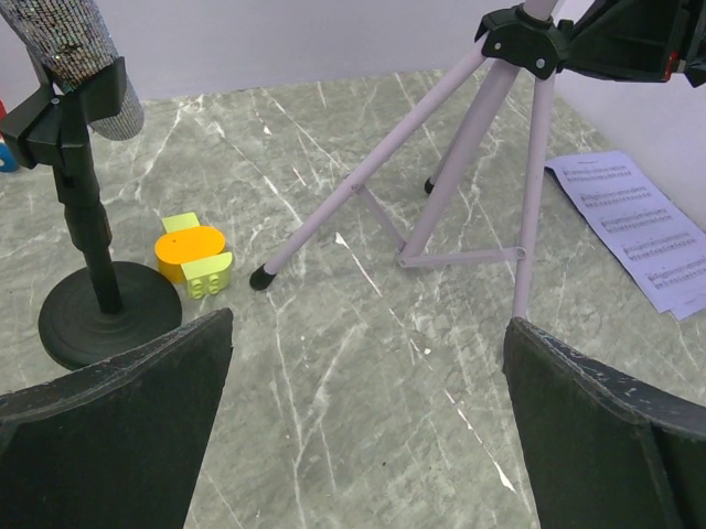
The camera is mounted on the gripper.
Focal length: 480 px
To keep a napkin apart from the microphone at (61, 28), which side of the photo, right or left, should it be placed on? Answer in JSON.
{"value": "right"}
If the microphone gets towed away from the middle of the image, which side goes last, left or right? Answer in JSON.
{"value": "right"}
